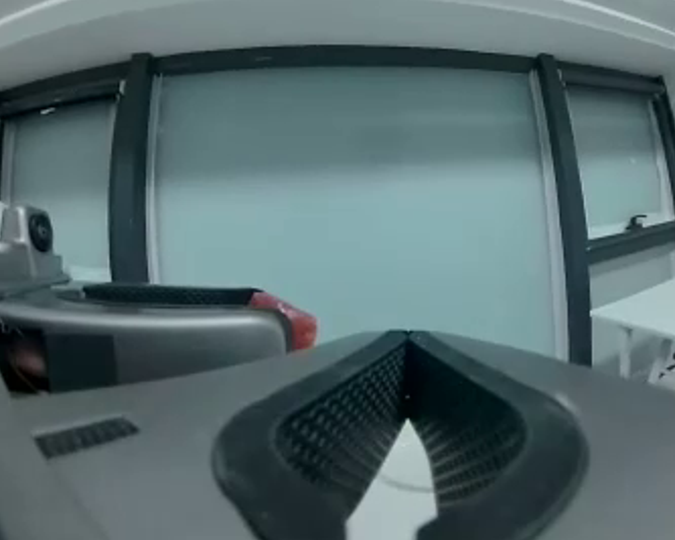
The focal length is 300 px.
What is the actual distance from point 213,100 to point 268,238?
551 mm

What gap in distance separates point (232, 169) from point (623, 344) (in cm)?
139.0

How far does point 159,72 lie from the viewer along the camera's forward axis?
3.138ft

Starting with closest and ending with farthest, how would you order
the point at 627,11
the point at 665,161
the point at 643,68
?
the point at 627,11, the point at 643,68, the point at 665,161

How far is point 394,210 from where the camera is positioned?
3.503 ft

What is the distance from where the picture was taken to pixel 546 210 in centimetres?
106.5

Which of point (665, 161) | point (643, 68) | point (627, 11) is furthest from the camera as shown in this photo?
point (665, 161)

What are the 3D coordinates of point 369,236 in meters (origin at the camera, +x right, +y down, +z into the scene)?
(0.112, -0.115, 1.081)

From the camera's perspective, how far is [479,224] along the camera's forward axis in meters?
1.076

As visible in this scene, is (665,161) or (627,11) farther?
(665,161)

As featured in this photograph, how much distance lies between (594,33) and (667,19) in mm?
610

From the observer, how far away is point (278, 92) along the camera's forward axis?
3.313 feet

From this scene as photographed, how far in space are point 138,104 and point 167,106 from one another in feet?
0.377

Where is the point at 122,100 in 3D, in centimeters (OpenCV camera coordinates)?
(-80.8, -54.6, 92.4)

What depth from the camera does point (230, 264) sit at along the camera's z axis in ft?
3.592

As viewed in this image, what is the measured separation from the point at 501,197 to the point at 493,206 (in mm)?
50

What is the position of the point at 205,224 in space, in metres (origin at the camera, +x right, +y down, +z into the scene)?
(-0.467, -0.144, 1.076)

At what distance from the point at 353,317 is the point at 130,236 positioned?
802 mm

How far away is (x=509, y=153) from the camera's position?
1.037m

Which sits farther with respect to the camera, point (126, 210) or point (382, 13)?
point (126, 210)

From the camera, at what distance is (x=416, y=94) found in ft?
3.299

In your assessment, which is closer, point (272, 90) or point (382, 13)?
point (382, 13)

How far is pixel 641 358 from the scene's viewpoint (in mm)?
1171
